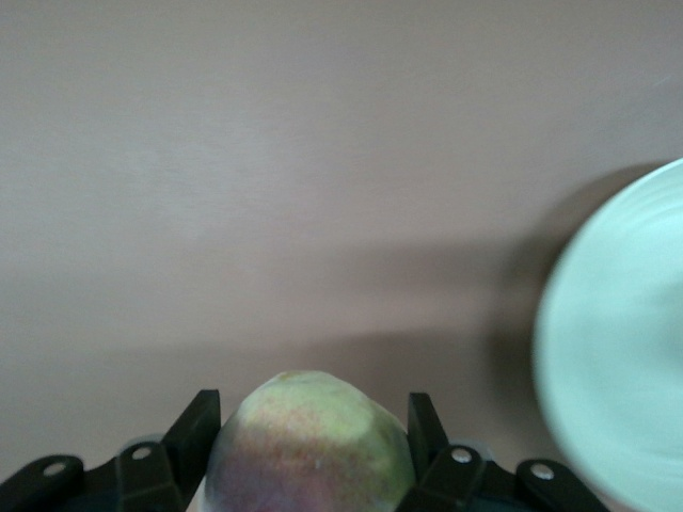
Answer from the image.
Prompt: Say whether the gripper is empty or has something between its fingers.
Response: The gripper has something between its fingers.

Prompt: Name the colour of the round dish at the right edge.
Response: Pale mint green

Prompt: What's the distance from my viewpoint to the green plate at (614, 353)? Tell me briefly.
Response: Around 10.1 in.

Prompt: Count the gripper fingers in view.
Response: There are two gripper fingers in view.

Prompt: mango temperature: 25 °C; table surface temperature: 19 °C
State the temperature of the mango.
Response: The mango's temperature is 25 °C.

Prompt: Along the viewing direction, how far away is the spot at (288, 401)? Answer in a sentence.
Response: Its depth is about 5.8 in.

